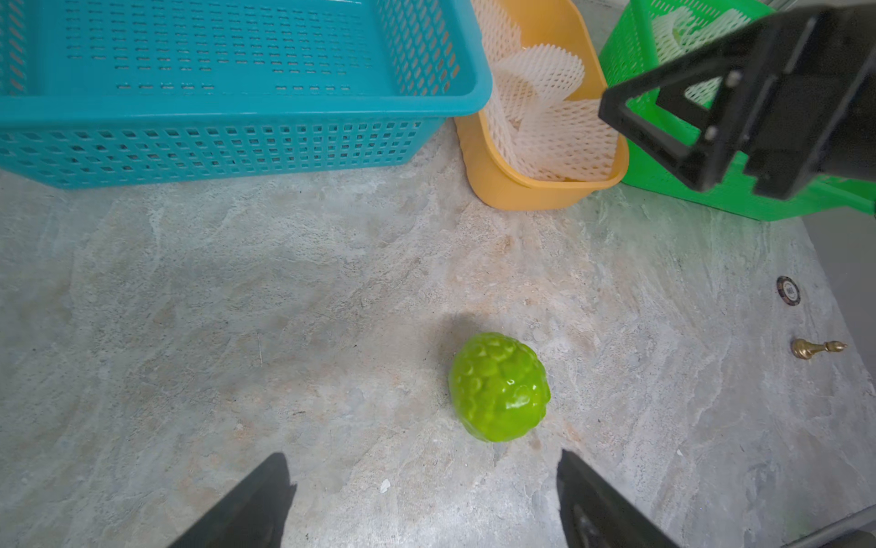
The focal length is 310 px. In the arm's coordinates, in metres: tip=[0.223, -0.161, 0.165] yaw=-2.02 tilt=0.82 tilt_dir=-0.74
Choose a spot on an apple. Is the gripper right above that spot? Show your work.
Apple: at (498, 387)
Spot straight below the gripper: (368, 420)
Offset right in the picture: about 0.078 m
Offset up in the picture: about 0.021 m
Picture right, in the arm's axes = (cos(yaw), sin(yaw)) = (cos(-2.02), sin(-2.02)) = (-0.434, -0.901)
Picture up, in the arm's axes = (-sin(yaw), cos(yaw)) = (0.901, -0.434)
Move = offset right * picture right + offset up * picture up = 0.078 * (-0.434, -0.901) + 0.021 * (0.901, -0.434) = (-0.015, -0.079) m
New position = tip + move = (0.223, -0.161) + (-0.015, -0.079) = (0.208, -0.240) m
Length of the move = sqrt((-0.015)^2 + (-0.079)^2) = 0.080 m
Lined up (within 0.02 m)? 0.080 >= 0.02, so no
